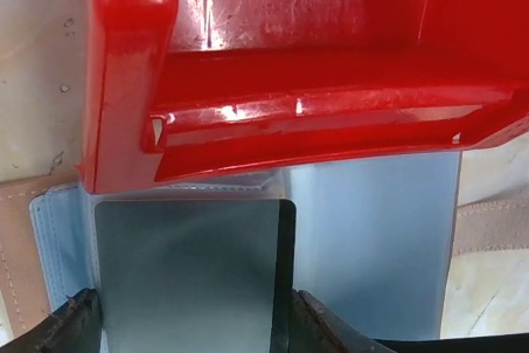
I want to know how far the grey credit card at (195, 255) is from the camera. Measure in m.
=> 0.137 meters.
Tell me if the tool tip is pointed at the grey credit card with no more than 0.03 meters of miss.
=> Yes.
